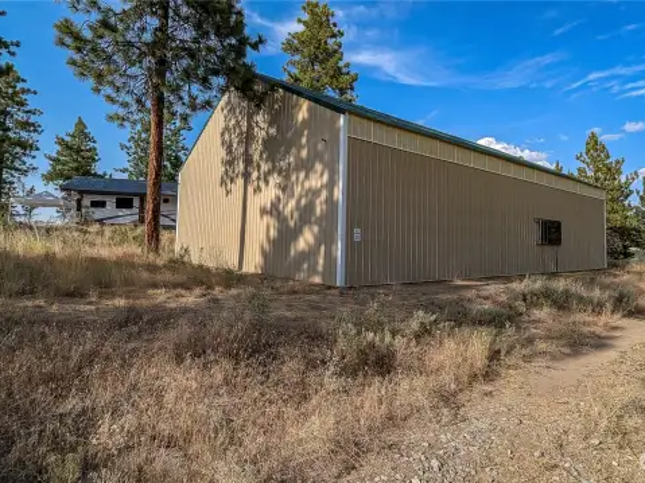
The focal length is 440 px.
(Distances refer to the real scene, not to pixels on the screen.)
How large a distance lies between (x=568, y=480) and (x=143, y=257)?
31.6 feet

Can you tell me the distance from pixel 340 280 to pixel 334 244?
0.82 meters

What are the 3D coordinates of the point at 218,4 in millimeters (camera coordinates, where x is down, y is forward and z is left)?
(-5907, 10832, 2593)

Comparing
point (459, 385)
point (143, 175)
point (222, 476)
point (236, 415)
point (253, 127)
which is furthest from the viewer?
point (143, 175)

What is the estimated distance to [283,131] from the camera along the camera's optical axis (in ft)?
37.2

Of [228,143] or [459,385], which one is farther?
[228,143]

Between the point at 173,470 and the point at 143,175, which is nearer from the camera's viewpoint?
the point at 173,470

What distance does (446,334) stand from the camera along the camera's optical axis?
5.45 meters

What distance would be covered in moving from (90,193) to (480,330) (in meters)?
29.7

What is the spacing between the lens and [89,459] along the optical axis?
264cm

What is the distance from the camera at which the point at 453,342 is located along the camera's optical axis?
4988mm

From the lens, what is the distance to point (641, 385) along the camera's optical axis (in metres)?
4.57

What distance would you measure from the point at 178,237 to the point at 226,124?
4824 millimetres

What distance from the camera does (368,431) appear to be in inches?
126

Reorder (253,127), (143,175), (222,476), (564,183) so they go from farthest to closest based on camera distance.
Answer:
1. (143,175)
2. (564,183)
3. (253,127)
4. (222,476)

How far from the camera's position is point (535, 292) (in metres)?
9.04

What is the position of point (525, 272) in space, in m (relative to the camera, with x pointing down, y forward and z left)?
(1.07, 15.63, -7.02)

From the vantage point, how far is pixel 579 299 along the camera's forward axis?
9.03 m

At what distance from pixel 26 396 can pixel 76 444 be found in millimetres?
775

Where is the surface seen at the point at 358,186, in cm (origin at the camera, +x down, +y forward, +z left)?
(-125, 999, -81)

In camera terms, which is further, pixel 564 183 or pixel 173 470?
pixel 564 183

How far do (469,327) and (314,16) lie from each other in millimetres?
26215

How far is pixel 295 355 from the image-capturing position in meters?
4.45
